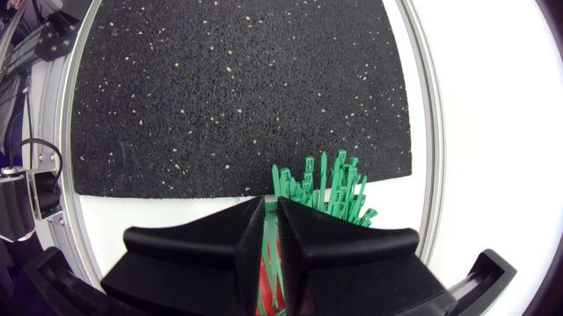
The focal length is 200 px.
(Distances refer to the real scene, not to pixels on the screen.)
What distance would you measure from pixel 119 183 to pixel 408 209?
517mm

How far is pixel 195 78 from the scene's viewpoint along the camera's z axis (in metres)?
0.234

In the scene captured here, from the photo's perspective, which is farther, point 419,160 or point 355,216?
point 419,160

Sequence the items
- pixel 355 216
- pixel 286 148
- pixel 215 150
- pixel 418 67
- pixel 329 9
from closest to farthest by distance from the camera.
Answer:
1. pixel 355 216
2. pixel 215 150
3. pixel 286 148
4. pixel 329 9
5. pixel 418 67

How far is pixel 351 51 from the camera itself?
0.289 metres

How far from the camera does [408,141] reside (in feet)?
1.039

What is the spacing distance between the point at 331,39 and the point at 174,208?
0.344m

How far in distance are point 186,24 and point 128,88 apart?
0.402 ft

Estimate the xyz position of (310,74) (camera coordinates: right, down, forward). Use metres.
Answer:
(0.054, -0.107, 0.271)

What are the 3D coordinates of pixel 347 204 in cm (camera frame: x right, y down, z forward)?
(7.7, 5.8, 19.1)

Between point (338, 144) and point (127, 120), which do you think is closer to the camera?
point (127, 120)

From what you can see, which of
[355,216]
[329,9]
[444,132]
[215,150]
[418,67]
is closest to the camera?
[355,216]

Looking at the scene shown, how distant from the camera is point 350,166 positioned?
7.01 inches

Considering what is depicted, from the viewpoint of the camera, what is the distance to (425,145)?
0.351 meters

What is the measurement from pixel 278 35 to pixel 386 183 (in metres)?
0.307

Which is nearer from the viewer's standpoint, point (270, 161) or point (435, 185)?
point (270, 161)

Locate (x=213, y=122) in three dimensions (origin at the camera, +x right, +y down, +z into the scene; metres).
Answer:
(-0.075, -0.032, 0.240)

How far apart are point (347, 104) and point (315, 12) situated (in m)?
0.168

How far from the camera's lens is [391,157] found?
306mm

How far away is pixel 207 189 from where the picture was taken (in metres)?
0.238

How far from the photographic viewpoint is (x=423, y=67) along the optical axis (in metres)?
0.338

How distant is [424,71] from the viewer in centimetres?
33.8

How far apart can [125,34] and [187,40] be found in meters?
0.113
